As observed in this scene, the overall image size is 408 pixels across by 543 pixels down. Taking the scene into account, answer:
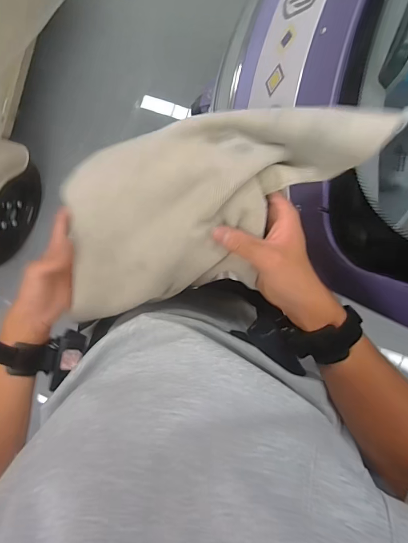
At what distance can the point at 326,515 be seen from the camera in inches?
8.31

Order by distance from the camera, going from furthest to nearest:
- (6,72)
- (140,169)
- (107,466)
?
1. (6,72)
2. (140,169)
3. (107,466)

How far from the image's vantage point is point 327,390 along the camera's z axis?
0.396m

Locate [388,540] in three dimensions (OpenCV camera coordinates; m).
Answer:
(0.087, 0.127, 0.201)

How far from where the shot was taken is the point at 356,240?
0.610 metres

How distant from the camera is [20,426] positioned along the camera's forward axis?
40.0 cm

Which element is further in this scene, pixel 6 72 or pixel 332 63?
pixel 6 72

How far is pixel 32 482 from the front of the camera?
255 mm

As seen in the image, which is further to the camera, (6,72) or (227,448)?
(6,72)

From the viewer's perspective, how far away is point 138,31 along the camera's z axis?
7.084 ft

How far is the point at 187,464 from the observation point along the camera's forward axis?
24.5 centimetres

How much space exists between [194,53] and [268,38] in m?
2.151

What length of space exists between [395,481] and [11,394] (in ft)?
1.300

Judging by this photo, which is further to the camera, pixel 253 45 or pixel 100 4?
pixel 100 4

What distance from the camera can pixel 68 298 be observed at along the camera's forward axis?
42.1cm

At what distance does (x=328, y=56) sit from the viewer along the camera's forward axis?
1.458ft

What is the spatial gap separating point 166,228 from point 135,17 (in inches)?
97.73

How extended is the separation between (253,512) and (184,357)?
6.15 inches

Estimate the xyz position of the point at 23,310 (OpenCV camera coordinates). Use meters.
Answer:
(-0.203, 0.040, 0.379)

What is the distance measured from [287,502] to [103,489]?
0.352 feet

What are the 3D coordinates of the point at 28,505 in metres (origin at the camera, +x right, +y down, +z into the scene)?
(-0.114, 0.145, 0.234)

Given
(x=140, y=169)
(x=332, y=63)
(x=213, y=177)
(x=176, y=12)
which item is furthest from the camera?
(x=176, y=12)

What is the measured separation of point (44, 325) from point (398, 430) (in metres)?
0.366
